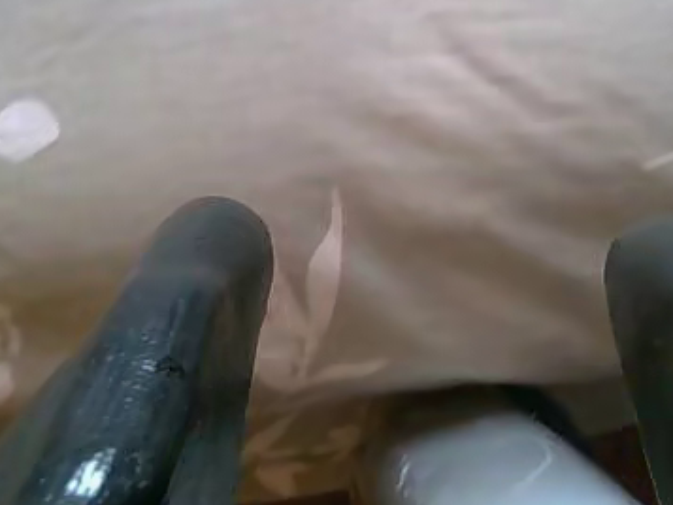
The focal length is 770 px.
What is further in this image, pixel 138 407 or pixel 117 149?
pixel 117 149

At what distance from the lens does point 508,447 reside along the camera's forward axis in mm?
244

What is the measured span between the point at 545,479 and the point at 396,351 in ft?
0.19

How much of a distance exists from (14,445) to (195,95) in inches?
7.55

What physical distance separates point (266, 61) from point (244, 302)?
171 mm

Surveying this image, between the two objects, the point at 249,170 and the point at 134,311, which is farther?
the point at 249,170

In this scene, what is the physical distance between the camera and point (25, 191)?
236 millimetres

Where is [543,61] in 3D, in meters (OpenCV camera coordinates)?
(0.067, -0.062, 0.240)

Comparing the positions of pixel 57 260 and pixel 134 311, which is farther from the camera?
pixel 57 260

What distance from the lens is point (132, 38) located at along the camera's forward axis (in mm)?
246

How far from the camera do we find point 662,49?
0.786 feet

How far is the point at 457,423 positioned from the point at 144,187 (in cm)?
13.0

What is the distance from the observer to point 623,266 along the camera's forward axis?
9.7 cm

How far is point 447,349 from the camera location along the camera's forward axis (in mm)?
247

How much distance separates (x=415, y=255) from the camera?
239mm

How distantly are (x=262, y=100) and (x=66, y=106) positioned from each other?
0.06m

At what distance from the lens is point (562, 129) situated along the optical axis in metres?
0.24

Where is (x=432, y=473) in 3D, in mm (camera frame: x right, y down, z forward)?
(30, 70, 244)

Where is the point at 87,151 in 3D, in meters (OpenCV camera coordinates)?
(-0.077, -0.031, 0.238)

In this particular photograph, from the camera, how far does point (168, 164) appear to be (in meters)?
0.24

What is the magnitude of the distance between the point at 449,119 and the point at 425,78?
0.052 feet
